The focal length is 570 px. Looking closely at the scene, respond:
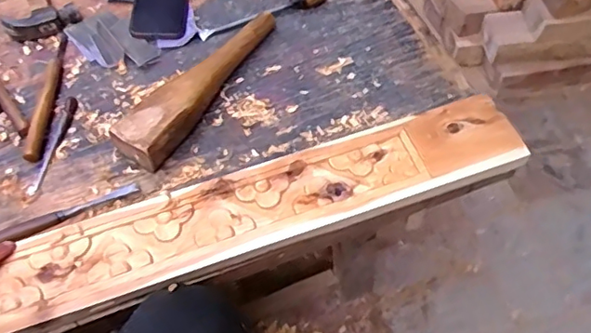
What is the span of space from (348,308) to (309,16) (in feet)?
1.785

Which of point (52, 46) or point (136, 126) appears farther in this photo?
point (52, 46)

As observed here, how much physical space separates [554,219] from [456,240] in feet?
0.675

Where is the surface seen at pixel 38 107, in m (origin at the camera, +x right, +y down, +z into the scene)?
(-0.339, -0.078, 0.750)

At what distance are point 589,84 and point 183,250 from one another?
114.6cm

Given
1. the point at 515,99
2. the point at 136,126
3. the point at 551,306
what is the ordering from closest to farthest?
the point at 136,126 < the point at 551,306 < the point at 515,99

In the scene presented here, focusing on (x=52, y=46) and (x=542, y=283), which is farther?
(x=542, y=283)

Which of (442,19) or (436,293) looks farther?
(442,19)

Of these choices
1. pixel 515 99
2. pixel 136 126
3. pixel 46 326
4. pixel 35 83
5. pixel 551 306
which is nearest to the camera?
pixel 46 326

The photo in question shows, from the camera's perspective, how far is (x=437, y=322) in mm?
1047

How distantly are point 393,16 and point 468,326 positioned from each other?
1.913 feet

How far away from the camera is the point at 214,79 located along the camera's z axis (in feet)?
2.421

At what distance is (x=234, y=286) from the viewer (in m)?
1.070

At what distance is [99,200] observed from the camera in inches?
26.29

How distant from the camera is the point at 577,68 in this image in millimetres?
1350

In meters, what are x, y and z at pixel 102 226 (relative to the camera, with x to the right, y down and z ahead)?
(-0.211, 0.065, 0.621)

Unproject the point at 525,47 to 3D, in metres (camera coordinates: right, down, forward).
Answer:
(0.510, -0.263, 1.260)

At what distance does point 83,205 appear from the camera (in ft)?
2.183

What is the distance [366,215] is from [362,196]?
0.021m

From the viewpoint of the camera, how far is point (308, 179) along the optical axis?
0.638 metres

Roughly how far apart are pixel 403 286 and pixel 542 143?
47.5cm

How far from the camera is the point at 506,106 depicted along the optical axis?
1.329 m

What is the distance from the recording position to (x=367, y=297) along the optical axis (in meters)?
1.075
